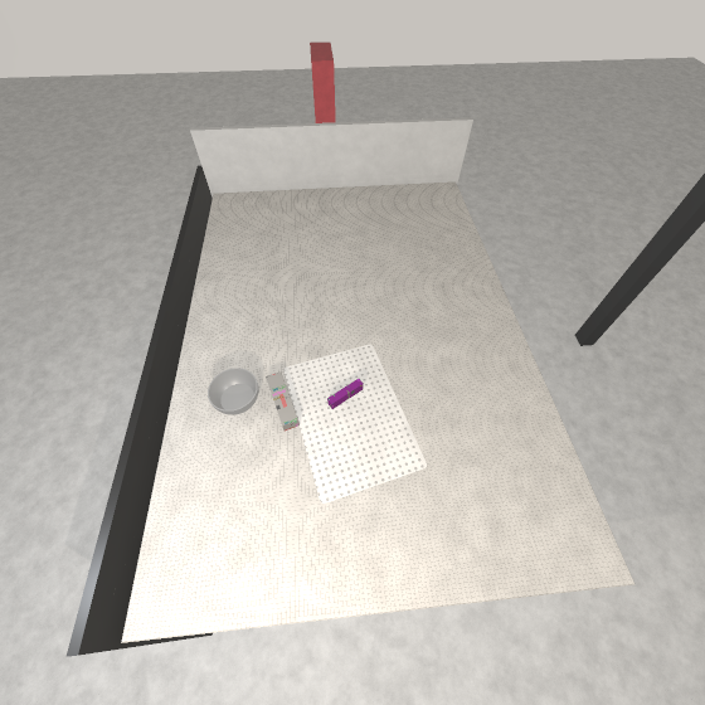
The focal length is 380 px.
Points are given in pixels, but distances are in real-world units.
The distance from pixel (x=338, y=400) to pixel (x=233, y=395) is 30.2 centimeters.
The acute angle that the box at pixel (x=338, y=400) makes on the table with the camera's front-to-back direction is 53 degrees.
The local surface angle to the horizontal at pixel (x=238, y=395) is 0 degrees.
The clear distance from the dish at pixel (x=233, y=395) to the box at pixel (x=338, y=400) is 19.1 centimeters.
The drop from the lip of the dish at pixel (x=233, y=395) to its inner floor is 5.3 centimeters.
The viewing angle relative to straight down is 35 degrees.
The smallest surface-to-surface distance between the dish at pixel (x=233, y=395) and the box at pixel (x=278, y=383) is 2.7 centimeters.
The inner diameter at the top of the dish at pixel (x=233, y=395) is 12.7 centimeters.
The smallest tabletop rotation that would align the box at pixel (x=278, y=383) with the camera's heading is 23 degrees.
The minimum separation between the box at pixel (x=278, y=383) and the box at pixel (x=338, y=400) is 9.3 centimeters.
